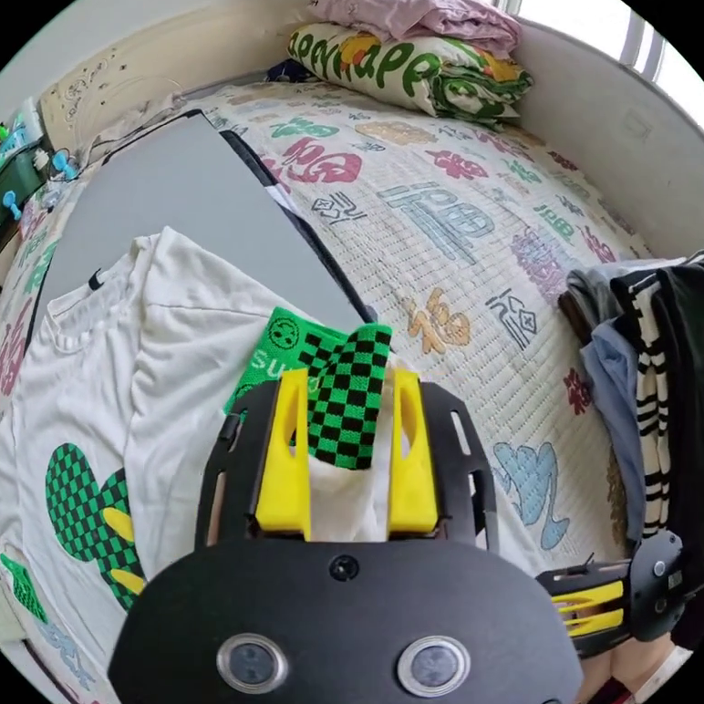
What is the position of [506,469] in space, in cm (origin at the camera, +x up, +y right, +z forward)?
(-13.4, 18.1, 24.8)

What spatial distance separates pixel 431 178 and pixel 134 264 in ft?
2.08

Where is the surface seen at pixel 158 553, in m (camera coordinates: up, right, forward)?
(-0.205, -0.202, 0.166)

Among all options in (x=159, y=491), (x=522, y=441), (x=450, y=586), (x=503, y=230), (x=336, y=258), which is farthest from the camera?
(x=503, y=230)

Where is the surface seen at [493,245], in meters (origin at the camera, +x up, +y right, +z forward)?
(0.202, 0.265, 0.418)

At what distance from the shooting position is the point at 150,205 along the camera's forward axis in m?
0.42

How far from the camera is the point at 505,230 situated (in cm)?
44.9

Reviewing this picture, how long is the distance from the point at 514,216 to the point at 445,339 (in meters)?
0.43

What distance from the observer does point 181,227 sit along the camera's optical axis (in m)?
0.36

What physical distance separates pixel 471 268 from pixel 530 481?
32.4 centimetres

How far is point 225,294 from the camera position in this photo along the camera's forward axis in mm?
300

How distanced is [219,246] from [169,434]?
26.9cm

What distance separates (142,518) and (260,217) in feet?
1.46

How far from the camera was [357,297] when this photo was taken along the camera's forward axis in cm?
31.6

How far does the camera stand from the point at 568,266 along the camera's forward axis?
43.0 cm

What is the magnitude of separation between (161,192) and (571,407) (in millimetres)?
912

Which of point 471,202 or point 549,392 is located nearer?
point 549,392

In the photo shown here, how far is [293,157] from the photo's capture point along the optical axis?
507 mm

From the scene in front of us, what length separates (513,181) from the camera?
58.2 cm

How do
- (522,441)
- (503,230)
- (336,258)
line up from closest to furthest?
(522,441)
(336,258)
(503,230)

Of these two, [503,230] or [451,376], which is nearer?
[451,376]

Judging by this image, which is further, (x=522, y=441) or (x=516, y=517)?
(x=522, y=441)

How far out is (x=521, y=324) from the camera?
34.7 centimetres
